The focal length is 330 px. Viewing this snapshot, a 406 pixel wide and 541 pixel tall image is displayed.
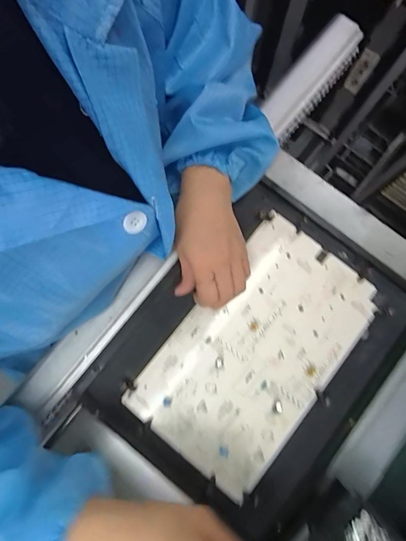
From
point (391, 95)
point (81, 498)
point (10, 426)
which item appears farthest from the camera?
point (391, 95)

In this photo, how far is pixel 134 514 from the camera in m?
0.256

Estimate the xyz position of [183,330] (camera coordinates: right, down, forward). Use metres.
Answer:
(-0.023, 0.071, 0.387)

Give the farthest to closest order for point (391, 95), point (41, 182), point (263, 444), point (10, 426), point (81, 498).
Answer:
point (391, 95) → point (263, 444) → point (10, 426) → point (81, 498) → point (41, 182)

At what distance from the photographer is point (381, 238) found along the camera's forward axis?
525mm

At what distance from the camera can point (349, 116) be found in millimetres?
906

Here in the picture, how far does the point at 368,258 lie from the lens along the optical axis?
39.6 centimetres

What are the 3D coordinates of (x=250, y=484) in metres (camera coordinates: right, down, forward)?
(0.052, 0.234, 0.357)

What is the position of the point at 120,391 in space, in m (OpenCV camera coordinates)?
(-0.094, 0.138, 0.371)

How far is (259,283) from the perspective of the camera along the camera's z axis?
399 millimetres

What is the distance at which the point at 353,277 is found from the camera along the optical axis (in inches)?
15.64

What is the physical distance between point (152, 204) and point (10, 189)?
106 mm

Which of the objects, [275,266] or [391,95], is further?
[391,95]

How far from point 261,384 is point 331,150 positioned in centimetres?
90.4

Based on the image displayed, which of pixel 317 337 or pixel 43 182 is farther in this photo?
pixel 317 337

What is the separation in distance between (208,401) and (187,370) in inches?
1.64

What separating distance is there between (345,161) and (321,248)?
760 millimetres

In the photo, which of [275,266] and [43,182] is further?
[275,266]

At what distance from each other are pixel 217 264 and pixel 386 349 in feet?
0.761

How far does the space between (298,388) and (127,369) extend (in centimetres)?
19.9

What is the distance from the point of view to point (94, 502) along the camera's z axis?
0.258 metres

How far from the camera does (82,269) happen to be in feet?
0.846

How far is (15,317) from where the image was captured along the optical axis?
23.7cm
